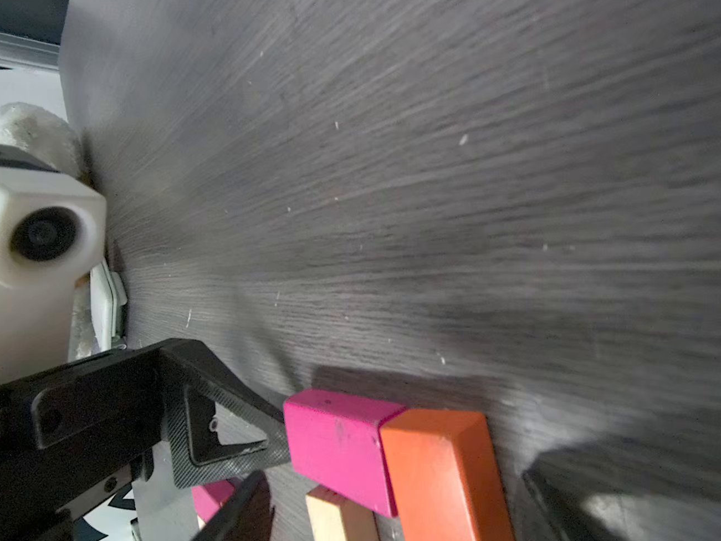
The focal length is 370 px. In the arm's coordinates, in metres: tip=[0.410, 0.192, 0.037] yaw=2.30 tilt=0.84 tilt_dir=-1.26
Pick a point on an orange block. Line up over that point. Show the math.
Orange block: pixel (436, 444)
Spot straight below the gripper: (421, 474)
Error right in the image ~ 0.005 m
Error up in the image ~ 0.010 m
Image right, in the arm's axes = (cos(yaw), sin(yaw)) = (cos(2.30), sin(2.30)) = (-0.666, 0.746)
Image up, in the arm's axes = (-sin(yaw), cos(yaw)) = (-0.746, -0.666)
Move = error right * image right + error up * image up = 0.005 * (-0.666, 0.746) + 0.010 * (-0.746, -0.666) = (-0.011, -0.003) m
Goal = tip + move = (0.410, 0.192) + (-0.011, -0.003) = (0.399, 0.189) m
Distance to move = sqrt((-0.011)**2 + (-0.003)**2) = 0.011 m
Lined up already (within 0.02 m)? 0.011 < 0.02, so yes
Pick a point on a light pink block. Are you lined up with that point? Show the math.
Light pink block: pixel (332, 421)
Spot straight below the gripper: (421, 474)
Error right in the image ~ -0.040 m
Error up in the image ~ -0.001 m
Image right, in the arm's axes = (cos(yaw), sin(yaw)) = (cos(2.30), sin(2.30)) = (-0.666, 0.746)
Image up, in the arm's axes = (-sin(yaw), cos(yaw)) = (-0.746, -0.666)
Move = error right * image right + error up * image up = -0.040 * (-0.666, 0.746) + (-0.001) * (-0.746, -0.666) = (0.027, -0.029) m
Goal = tip + move = (0.410, 0.192) + (0.027, -0.029) = (0.437, 0.163) m
Distance to move = sqrt(0.027**2 + (-0.029)**2) = 0.040 m
Lined up (within 0.02 m)? 0.040 >= 0.02, so no
